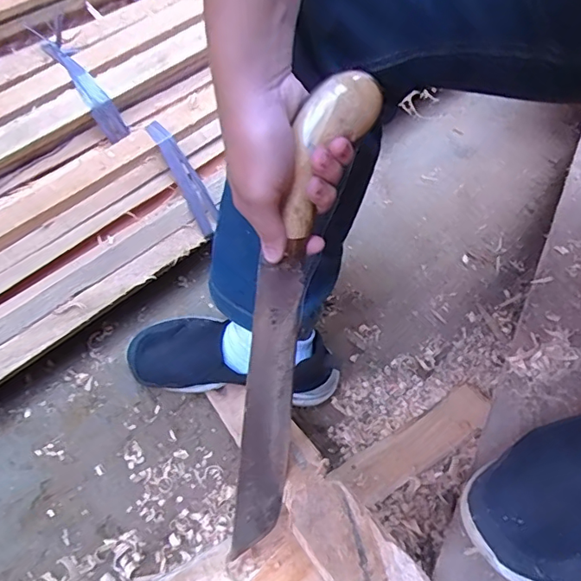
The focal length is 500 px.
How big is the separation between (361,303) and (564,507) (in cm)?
43.7

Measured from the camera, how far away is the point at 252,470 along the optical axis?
1.487 feet

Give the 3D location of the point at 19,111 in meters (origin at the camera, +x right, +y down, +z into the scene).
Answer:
(-0.287, -0.190, 0.533)

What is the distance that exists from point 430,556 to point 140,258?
18.52 inches

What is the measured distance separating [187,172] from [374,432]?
1.332 ft

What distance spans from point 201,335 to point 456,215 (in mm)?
463

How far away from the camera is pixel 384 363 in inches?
27.39

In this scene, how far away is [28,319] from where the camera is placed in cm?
55.2

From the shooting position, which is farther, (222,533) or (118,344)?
(118,344)

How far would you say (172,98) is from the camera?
0.62 meters

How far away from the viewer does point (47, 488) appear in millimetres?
579

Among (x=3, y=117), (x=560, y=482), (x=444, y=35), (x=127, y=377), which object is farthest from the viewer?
(x=127, y=377)

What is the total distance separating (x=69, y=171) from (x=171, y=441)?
0.34 metres

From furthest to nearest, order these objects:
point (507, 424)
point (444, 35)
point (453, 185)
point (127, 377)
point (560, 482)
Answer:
point (453, 185)
point (127, 377)
point (507, 424)
point (444, 35)
point (560, 482)

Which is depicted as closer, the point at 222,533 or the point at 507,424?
the point at 507,424

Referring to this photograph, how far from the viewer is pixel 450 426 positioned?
632 mm

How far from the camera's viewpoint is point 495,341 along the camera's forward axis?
0.72 metres

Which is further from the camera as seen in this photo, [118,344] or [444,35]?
[118,344]

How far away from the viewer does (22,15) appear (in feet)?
1.91

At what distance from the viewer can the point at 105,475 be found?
23.56 inches

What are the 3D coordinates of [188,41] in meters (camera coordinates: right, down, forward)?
(-0.121, -0.297, 0.599)

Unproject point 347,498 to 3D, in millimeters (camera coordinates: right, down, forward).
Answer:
(49, 178, 430)

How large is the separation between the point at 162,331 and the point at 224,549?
10.41 inches
